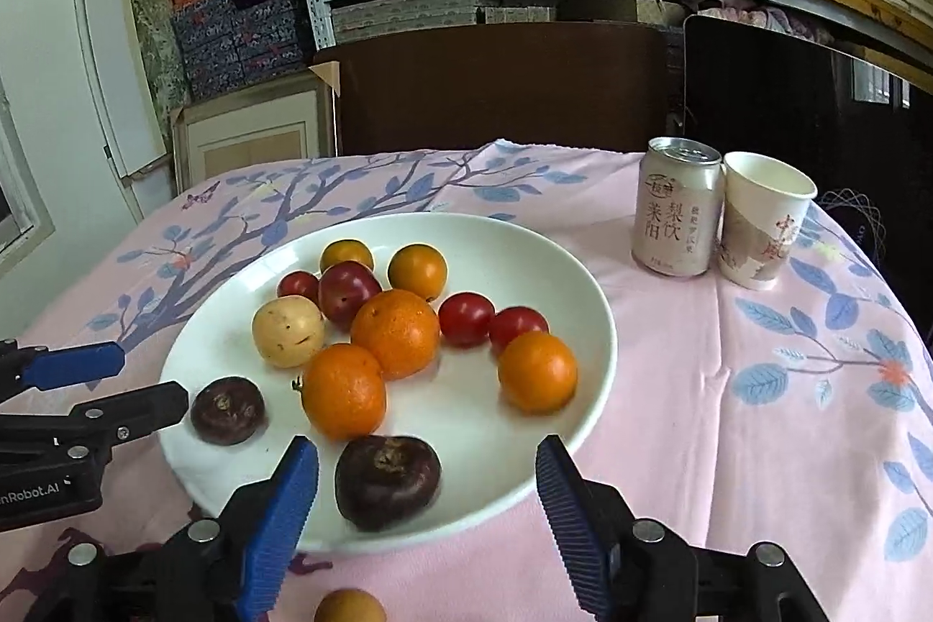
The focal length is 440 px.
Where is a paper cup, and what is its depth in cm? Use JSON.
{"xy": [767, 193], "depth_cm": 20.6}
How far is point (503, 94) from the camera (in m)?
0.933
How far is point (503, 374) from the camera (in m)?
0.203
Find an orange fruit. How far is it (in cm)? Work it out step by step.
Position in the image: (396, 323)
Edge pixels: (368, 300), (428, 363)
Apparent size = sqrt((428 - 368)**2 + (363 - 300)**2) = 87 px
True size ~ 4.4 cm
Depth = focal length * true size / apparent size = 440 * 4.4 / 87 = 22.3 cm
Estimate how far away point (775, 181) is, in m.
0.231
